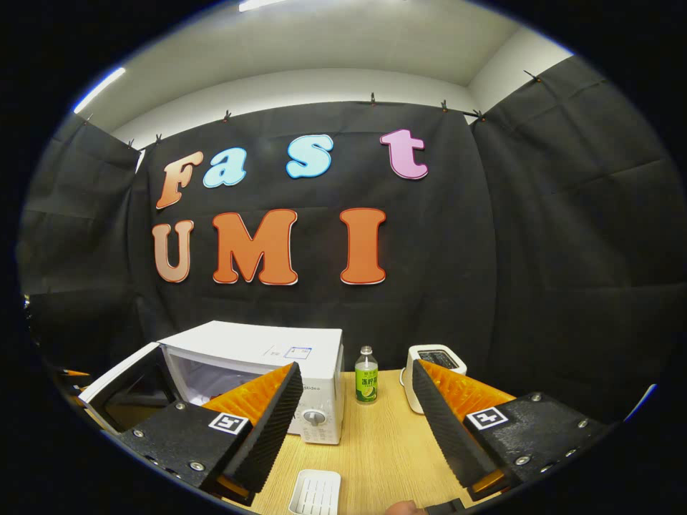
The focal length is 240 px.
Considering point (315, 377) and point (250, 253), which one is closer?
point (315, 377)

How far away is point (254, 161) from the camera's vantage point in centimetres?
89.3

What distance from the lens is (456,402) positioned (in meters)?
0.082

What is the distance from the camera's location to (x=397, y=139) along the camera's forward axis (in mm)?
880

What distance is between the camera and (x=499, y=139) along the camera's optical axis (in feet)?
2.607

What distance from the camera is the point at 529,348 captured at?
60.1 centimetres

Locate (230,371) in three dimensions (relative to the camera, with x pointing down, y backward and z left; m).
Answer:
(0.412, -0.590, 0.371)

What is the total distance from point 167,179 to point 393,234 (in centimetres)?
120.6

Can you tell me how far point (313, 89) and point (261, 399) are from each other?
1.426m

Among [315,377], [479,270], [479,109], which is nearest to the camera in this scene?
[315,377]

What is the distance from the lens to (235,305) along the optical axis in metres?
0.853

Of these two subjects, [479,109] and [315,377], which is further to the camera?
[479,109]

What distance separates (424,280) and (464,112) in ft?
3.564

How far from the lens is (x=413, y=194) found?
86.0 centimetres

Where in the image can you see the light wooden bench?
(379, 443)

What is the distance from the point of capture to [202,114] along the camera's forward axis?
933mm

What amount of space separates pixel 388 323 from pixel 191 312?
877 mm

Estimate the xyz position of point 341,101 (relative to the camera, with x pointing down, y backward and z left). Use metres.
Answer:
(-0.924, -0.937, 0.021)
